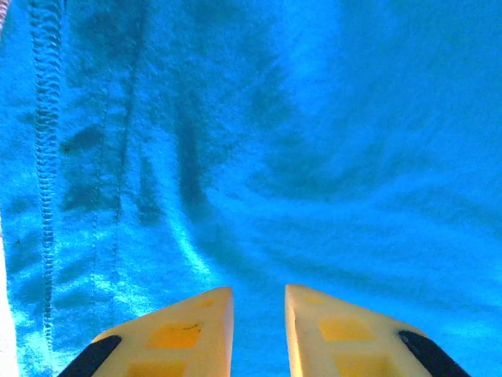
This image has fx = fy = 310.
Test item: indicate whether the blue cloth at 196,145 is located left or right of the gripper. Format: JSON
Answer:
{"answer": "left"}
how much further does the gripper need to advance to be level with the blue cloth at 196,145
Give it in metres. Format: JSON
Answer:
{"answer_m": 0.036}
